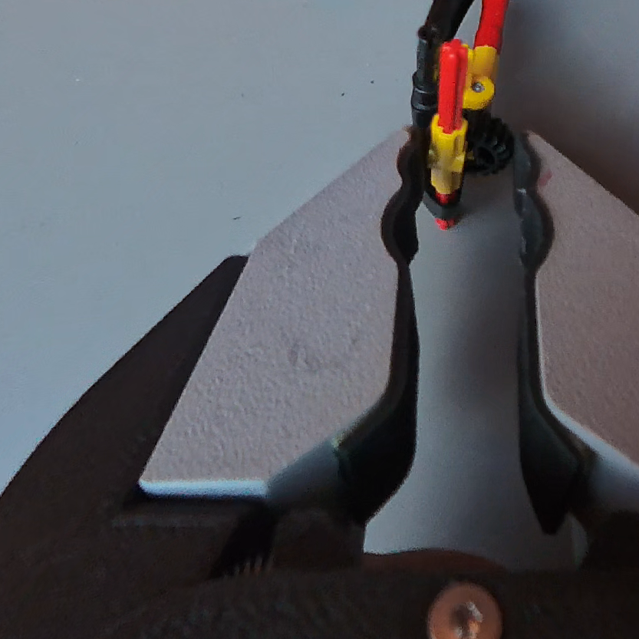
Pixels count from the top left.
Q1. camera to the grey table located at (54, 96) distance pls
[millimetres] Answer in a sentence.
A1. The estimated depth of the grey table located at (54, 96) from the camera is 201 mm.

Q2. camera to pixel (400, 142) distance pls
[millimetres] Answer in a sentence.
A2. The estimated depth of pixel (400, 142) from the camera is 119 mm.

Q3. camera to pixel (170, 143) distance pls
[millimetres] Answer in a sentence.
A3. The estimated depth of pixel (170, 143) from the camera is 190 mm.

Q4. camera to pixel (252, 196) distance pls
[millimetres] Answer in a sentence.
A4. The estimated depth of pixel (252, 196) from the camera is 180 mm.

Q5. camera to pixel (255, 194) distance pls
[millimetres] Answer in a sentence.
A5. The estimated depth of pixel (255, 194) from the camera is 180 mm.

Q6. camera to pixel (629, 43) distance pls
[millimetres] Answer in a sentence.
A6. The estimated depth of pixel (629, 43) from the camera is 161 mm.

